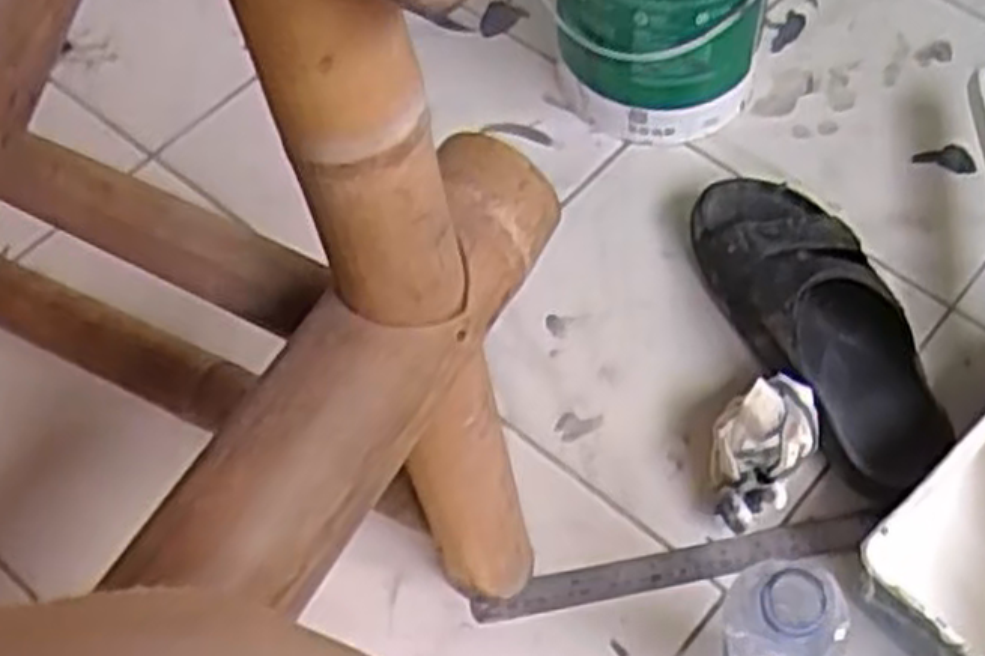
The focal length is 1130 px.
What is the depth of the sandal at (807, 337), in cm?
85.3
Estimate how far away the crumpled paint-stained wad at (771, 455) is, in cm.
80.3
